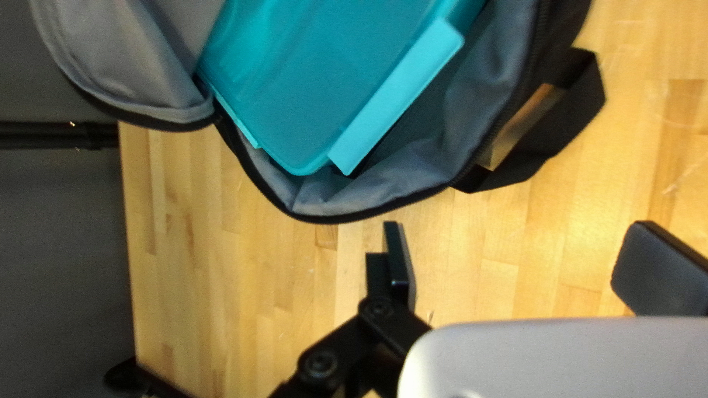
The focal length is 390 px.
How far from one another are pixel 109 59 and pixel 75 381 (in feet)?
2.300

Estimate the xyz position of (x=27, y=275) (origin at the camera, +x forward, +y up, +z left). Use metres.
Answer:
(0.628, -0.107, 0.524)

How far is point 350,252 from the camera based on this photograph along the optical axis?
0.382 meters

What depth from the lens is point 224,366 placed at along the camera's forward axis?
0.520 meters

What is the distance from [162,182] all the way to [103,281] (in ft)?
1.088

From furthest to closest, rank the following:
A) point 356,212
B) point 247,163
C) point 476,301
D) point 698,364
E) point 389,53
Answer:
1. point 476,301
2. point 247,163
3. point 356,212
4. point 389,53
5. point 698,364

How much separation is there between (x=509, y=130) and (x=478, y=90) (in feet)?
0.240

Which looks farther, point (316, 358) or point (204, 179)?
point (204, 179)

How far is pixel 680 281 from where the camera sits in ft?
0.396

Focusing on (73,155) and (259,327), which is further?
(73,155)

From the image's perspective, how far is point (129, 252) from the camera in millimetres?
602

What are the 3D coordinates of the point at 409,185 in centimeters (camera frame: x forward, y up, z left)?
(24.5, 1.5, -3.8)

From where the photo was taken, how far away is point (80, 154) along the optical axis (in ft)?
2.220

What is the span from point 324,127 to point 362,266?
166mm

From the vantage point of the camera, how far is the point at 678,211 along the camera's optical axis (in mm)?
244

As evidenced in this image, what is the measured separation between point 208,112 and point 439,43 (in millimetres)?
175

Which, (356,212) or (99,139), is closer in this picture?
(356,212)

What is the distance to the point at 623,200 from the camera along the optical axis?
0.258 m

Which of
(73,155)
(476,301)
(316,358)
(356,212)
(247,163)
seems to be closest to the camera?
(316,358)

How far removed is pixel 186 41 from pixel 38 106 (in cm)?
52.8

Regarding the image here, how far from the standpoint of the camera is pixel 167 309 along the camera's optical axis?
571mm

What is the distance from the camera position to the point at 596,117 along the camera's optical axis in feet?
0.847

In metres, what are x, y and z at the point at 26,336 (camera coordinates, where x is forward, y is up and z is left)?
(0.634, -0.207, 0.530)
